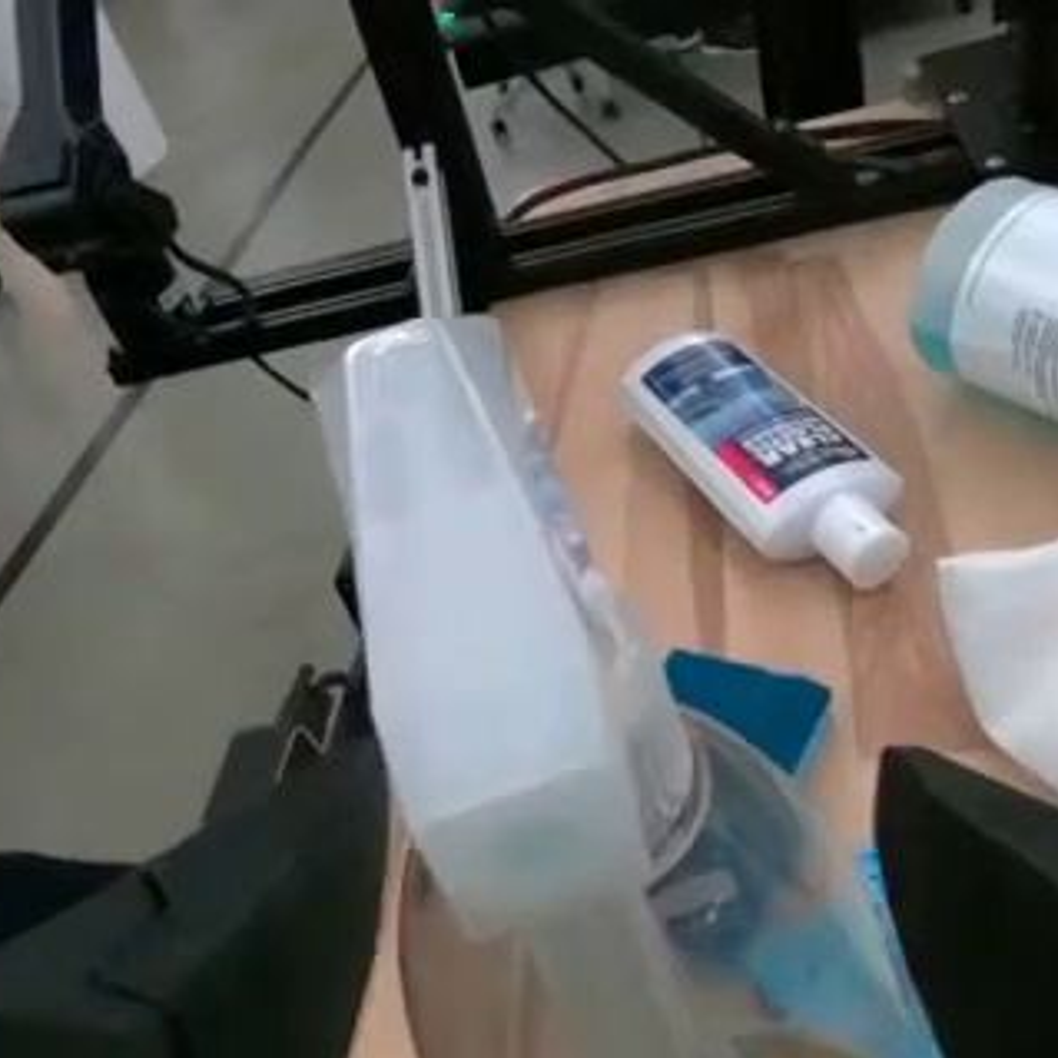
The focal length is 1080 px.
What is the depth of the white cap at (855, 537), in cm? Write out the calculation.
True span ≈ 3.8 cm
Edges: (824, 505), (894, 576)
Apparent span = sqrt((894 - 824)^2 + (576 - 505)^2) = 100 px
Depth = focal length * true span / apparent span = 1080 * 3.8 / 100 = 41.0 cm
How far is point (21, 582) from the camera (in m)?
2.25
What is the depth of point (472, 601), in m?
0.08
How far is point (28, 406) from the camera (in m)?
2.93
